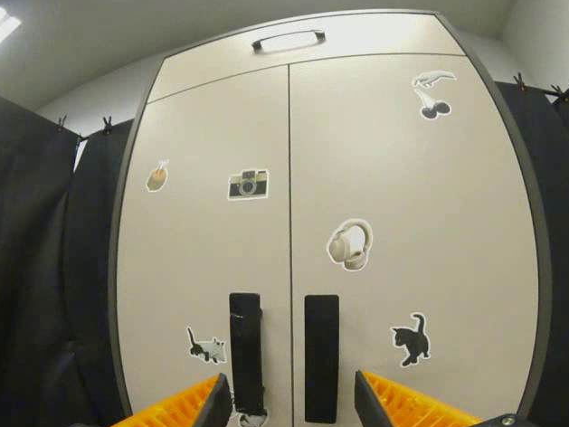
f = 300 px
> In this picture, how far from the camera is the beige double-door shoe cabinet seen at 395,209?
267 mm
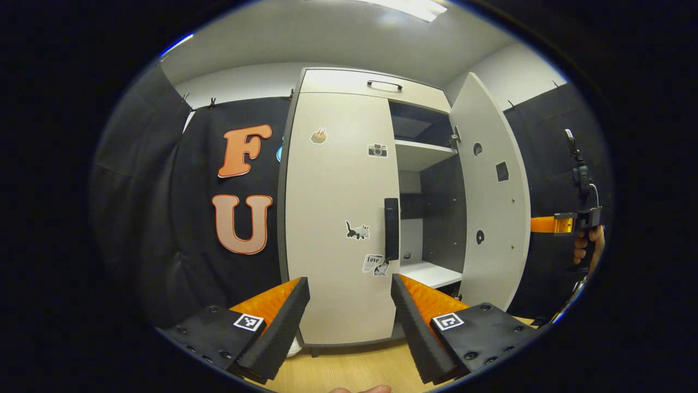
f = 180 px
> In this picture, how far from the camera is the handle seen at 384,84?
453 mm
